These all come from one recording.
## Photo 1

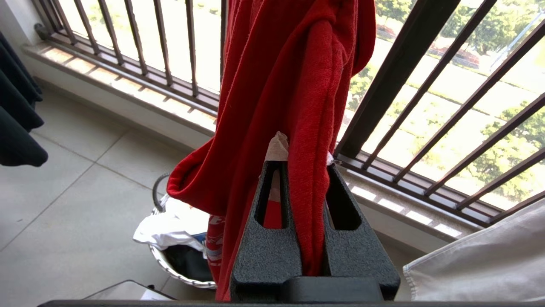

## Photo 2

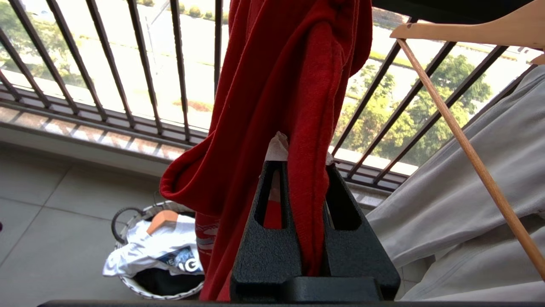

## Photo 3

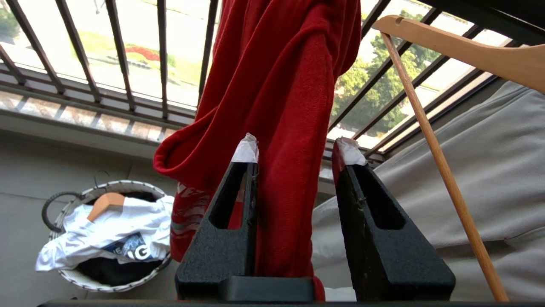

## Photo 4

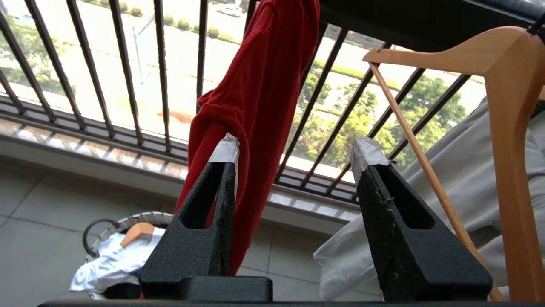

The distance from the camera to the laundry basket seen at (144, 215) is 1026 millimeters.
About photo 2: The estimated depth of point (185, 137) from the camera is 1292 millimeters.
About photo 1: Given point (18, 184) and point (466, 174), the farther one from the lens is point (18, 184).
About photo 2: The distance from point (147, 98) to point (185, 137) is 235 millimeters.
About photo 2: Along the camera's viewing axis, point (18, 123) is 1239 millimeters out.
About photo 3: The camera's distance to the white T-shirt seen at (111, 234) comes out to 859 millimeters.
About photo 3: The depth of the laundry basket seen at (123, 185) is 964 millimeters.
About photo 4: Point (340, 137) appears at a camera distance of 1115 millimeters.
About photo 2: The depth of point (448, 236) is 493 millimeters.
